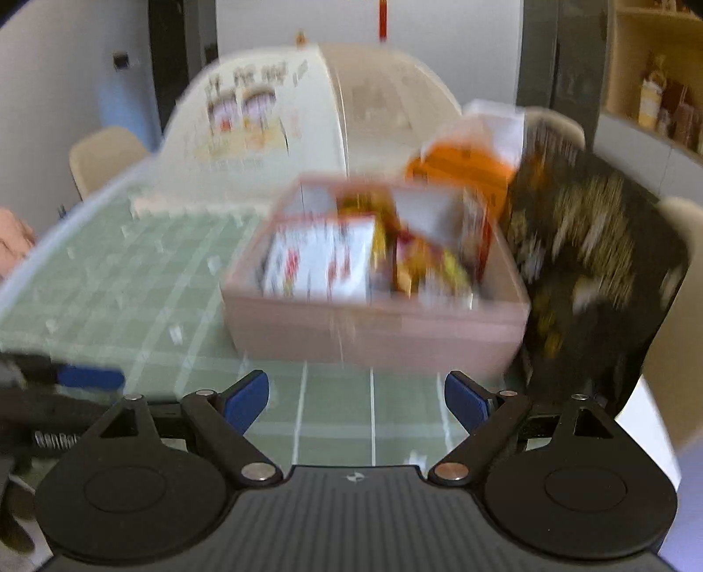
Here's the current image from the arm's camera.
<question>Judge whether the point at (x=531, y=324) lies more than 100 mm away from the camera.</question>
<answer>yes</answer>
<question>Estimate how far the point at (x=241, y=536) lies from the point at (x=520, y=334) in the physical scene. In millimeters, please. No need to be exact. Digits only.</question>
<answer>193</answer>
<question>Please tell me the depth of the point at (x=309, y=305) as seen from the camera. In millimeters, please. No need to be exact. Digits only.</question>
<answer>194</answer>
